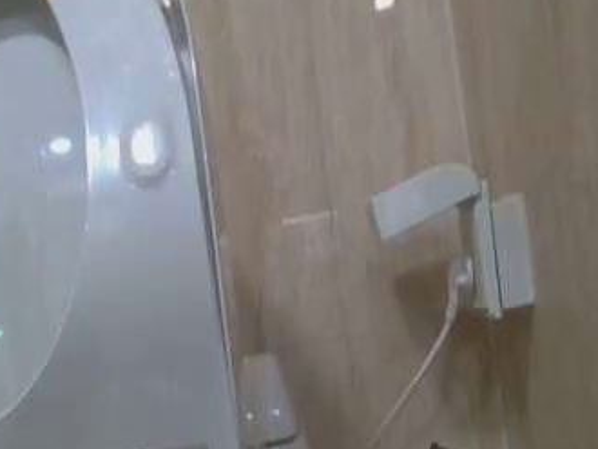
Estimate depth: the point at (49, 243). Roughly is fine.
~461 millimeters

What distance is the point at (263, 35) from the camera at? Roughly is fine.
~765 millimeters

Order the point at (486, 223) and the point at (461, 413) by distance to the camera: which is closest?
the point at (486, 223)

